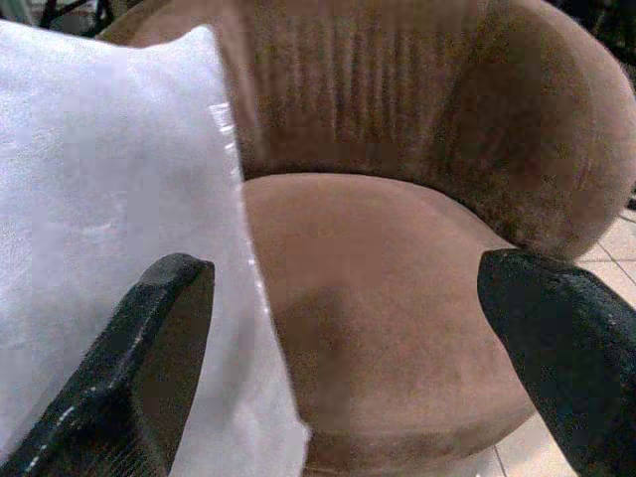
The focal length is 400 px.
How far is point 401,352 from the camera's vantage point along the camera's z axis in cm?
45.5

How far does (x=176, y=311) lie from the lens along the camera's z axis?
74 mm

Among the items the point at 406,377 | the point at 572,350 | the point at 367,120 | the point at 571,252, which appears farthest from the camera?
the point at 367,120

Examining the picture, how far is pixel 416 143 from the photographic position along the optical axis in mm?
748

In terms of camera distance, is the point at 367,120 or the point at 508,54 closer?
the point at 508,54

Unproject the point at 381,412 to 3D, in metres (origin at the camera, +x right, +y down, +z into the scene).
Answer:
(0.066, 0.185, 0.419)

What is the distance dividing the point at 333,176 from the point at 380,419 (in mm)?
466

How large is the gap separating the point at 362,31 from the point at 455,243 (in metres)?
0.402

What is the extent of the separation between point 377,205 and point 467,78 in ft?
0.847

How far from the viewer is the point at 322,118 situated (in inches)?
29.18

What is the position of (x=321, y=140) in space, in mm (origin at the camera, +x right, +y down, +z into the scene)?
(8, -174, 760)

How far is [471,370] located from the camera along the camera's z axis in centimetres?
45.4

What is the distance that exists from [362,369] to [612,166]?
16.49 inches

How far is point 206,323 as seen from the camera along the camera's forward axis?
9.5 cm

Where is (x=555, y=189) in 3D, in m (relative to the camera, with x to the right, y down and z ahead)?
(0.331, -0.062, 0.564)

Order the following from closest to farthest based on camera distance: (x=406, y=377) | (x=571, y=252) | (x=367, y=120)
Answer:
(x=406, y=377) → (x=571, y=252) → (x=367, y=120)

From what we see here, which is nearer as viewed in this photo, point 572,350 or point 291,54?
point 572,350

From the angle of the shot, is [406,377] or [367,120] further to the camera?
[367,120]

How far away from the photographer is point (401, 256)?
1.864 ft

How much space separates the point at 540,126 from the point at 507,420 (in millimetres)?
395

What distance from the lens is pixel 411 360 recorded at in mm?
450

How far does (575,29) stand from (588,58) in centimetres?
6.7

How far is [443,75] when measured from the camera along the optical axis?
68.8 cm
